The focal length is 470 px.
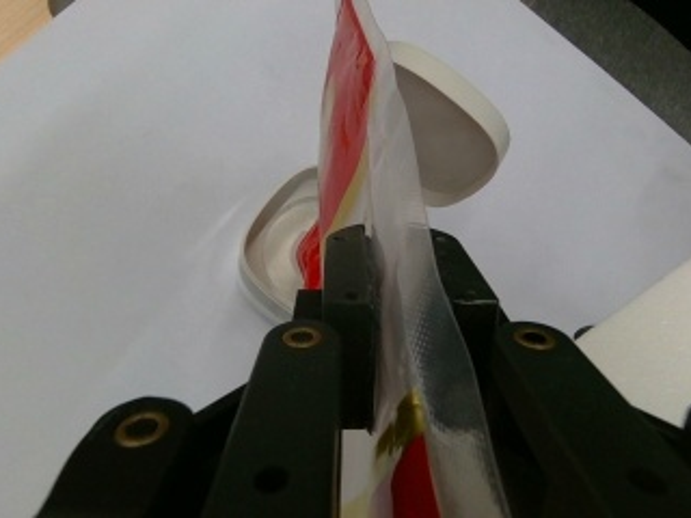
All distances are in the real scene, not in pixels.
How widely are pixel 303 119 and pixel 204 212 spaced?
0.101 metres

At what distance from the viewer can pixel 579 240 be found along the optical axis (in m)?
0.380

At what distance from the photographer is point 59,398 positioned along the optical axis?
0.282 m

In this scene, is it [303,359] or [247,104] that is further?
[247,104]

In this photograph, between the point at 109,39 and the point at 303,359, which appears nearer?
the point at 303,359

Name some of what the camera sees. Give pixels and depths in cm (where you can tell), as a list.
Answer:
- bag (359, 119)
- container (266, 253): 24.0 cm

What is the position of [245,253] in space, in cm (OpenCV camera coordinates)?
(-4.7, -0.2, 21.9)

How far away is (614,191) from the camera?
1.295 ft

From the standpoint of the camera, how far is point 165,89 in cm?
33.1

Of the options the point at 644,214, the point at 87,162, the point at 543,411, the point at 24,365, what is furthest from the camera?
the point at 644,214

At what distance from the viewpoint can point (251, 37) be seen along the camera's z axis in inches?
13.87

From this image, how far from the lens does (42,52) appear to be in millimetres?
318

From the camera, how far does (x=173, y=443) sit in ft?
0.189

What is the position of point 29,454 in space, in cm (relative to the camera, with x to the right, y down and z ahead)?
(-18.7, 11.6, 27.4)

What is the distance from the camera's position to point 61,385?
0.284 metres

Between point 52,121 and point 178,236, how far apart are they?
0.114 m

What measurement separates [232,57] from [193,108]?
0.051 metres

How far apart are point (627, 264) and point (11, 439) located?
0.455 meters
